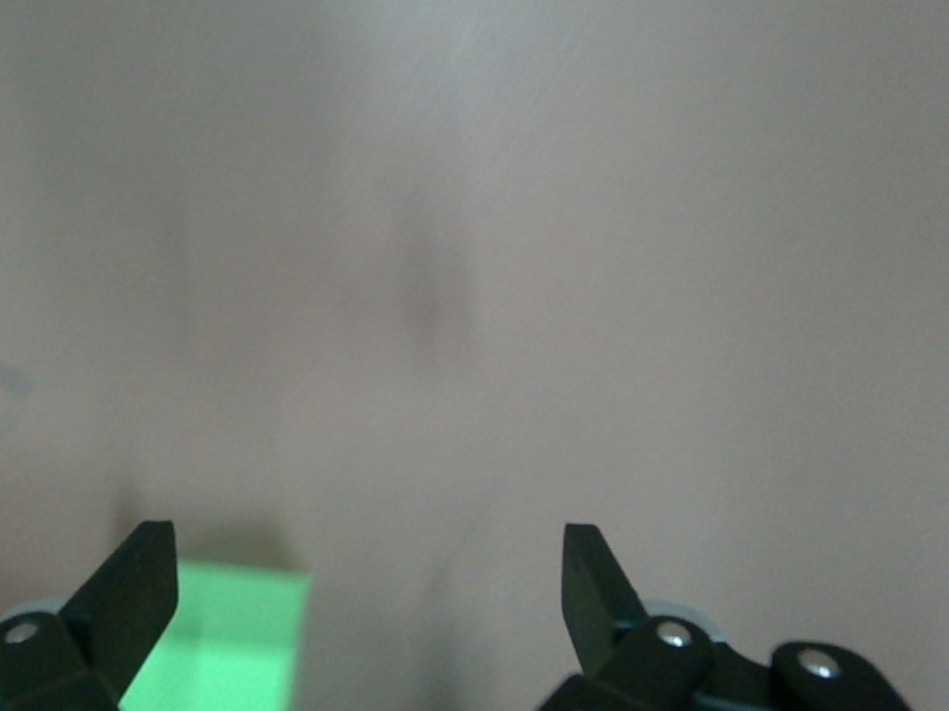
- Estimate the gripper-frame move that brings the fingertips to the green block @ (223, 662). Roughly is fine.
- Left: 6cm; down: 8cm; forward: 8cm
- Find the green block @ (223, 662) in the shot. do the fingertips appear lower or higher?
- Higher
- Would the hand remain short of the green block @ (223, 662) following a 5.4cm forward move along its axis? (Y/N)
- Y
